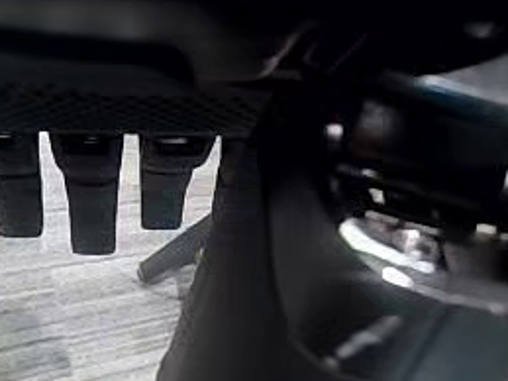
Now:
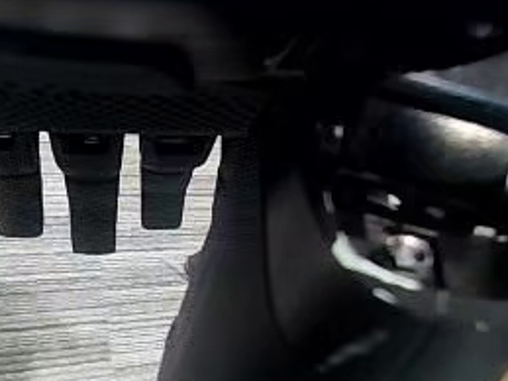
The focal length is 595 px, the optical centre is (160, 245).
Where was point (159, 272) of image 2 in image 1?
[113, 280]
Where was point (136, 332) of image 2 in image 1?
[96, 344]
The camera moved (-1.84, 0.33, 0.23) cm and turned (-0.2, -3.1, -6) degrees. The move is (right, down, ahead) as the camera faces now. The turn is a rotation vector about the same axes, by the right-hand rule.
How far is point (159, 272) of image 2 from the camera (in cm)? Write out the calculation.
Match in image 1: (113, 280)
Lens distortion: small
Corrected for the turn = (113, 280) rotated by (0.2, 3.1, 6) degrees = (142, 274)
Shift in x = 142 - 159 = -17 px
Pixels from centre = 142 - 160 = -18 px
Depth = (focal length * move right - pixels from centre * move ahead) / shift = (595 * (-1.84) - (-18) * 0.23) / (-17) = (-1094.8 - (-4.14)) / (-17) = -1090.66 / (-17) = 64.2 cm
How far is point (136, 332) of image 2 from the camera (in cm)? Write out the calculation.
Match in image 1: (96, 344)
Lens distortion: small
Corrected for the turn = (96, 344) rotated by (0.2, 3.1, 6) degrees = (119, 336)
Shift in x = 119 - 136 = -17 px
Pixels from centre = 119 - 160 = -41 px
Depth = (focal length * move right - pixels from centre * move ahead) / shift = (595 * (-1.84) - (-41) * 0.23) / (-17) = (-1094.8 - (-9.43)) / (-17) = -1085.37 / (-17) = 63.8 cm
